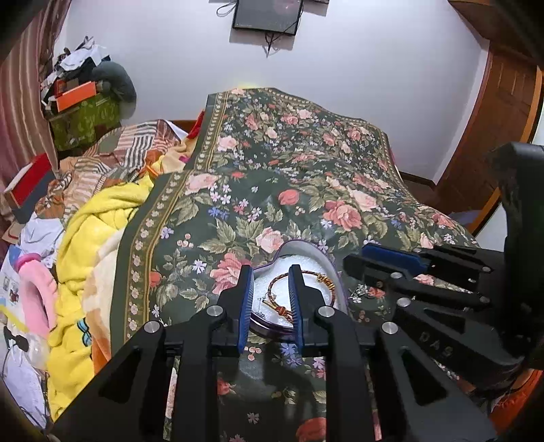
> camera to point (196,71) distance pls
Roughly 103.8 centimeters.
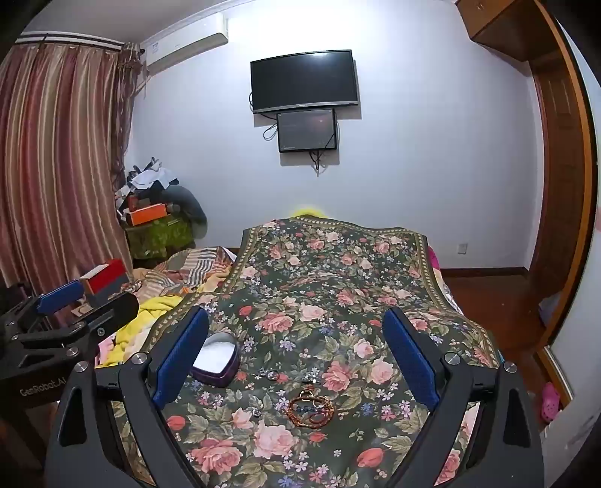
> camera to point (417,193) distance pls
Roughly 138.6 centimeters.
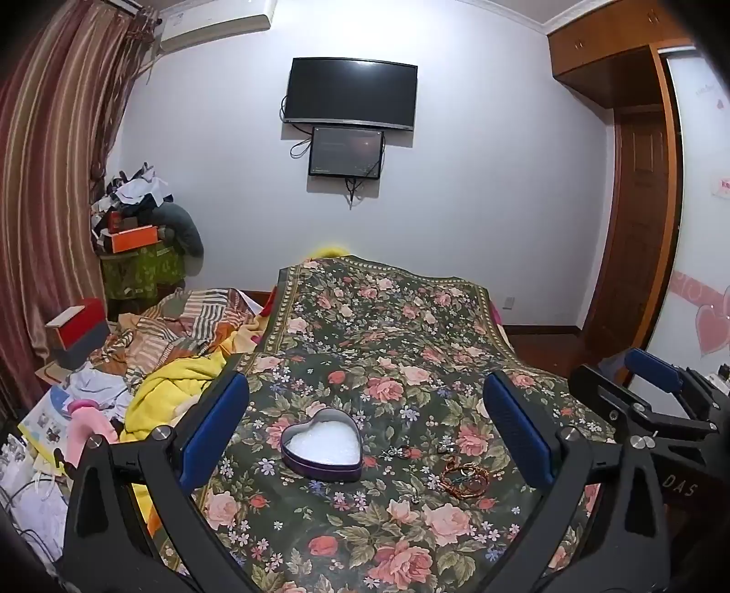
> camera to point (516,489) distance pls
Roughly 22.8 centimeters.
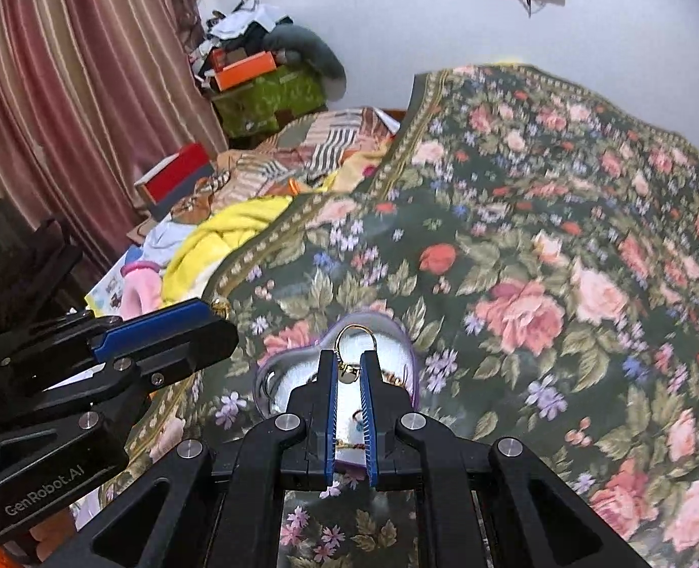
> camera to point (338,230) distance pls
Roughly 27.6 centimeters.
